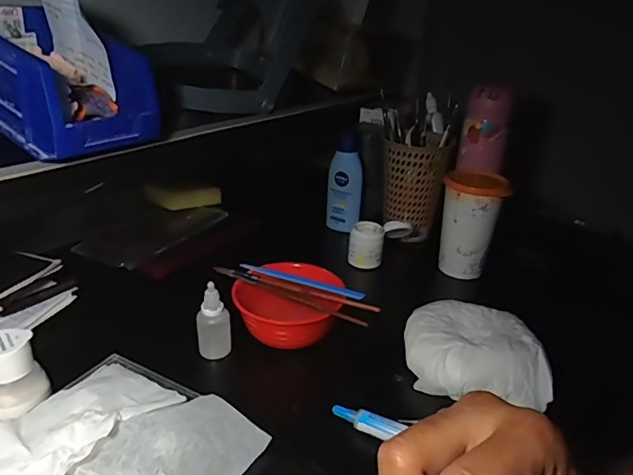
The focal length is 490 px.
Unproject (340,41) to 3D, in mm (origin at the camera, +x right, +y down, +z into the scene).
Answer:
(37, -296, 736)

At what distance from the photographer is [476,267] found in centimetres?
60.1

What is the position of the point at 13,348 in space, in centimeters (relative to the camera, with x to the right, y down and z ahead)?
(-23.3, 8.5, 37.4)

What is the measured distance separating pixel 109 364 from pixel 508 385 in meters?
0.344

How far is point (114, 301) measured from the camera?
0.587 m

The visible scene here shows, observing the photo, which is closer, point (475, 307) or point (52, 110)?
point (52, 110)

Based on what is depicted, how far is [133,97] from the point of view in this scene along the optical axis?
0.442 m

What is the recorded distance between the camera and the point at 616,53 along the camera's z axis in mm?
515

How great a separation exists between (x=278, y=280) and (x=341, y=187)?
0.807 feet

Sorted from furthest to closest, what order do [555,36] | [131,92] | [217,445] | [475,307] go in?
[555,36], [475,307], [131,92], [217,445]

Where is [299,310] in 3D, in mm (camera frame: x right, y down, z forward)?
(-16, 69, 462)

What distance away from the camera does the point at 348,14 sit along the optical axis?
0.785 meters

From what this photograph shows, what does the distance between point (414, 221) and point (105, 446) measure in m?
0.478

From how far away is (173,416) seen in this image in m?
0.354

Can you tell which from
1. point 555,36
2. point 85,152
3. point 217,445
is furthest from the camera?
point 555,36

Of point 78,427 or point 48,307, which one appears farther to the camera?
point 48,307

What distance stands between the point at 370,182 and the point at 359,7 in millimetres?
274

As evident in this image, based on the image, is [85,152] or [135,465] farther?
[85,152]

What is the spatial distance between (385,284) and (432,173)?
163 mm

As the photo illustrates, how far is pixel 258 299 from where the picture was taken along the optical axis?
47.8cm

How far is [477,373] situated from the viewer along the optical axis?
40.8 cm

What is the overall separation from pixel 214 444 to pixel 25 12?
0.432 meters

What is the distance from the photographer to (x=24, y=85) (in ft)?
1.267
